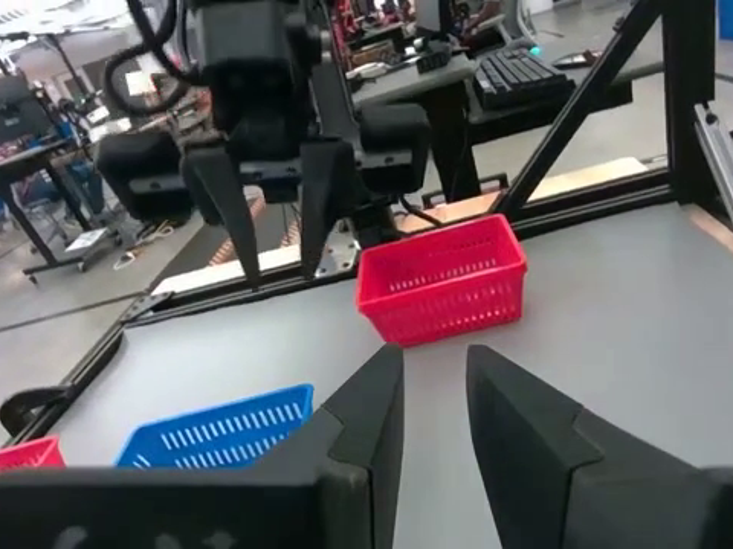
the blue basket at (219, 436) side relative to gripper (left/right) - left
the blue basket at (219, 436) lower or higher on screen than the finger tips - lower
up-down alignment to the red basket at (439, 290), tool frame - down: 99 mm
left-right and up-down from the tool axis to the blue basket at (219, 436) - left: 145 mm, down: 191 mm
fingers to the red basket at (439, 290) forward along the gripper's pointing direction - 302 mm
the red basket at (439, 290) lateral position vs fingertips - right: 30 mm
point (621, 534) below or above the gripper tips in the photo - below
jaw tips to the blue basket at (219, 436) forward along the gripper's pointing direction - 222 mm
